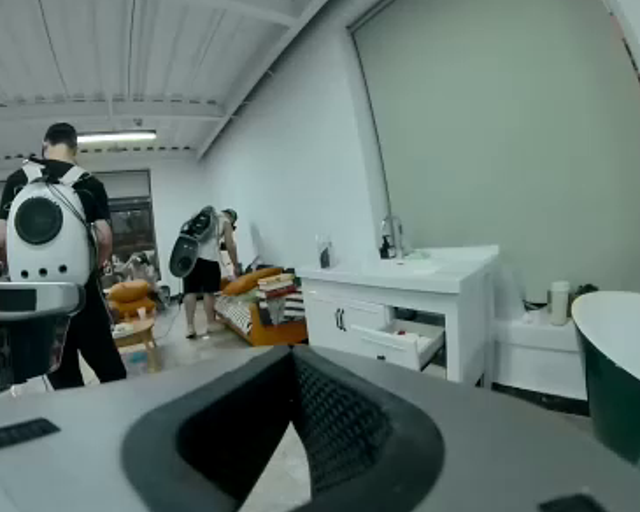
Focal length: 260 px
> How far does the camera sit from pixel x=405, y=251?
1.47 m
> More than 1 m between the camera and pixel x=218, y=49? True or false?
True
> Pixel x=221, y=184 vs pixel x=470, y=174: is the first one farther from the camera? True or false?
True
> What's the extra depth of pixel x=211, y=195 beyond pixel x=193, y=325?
1.67 m
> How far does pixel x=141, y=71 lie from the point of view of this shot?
1.96 m
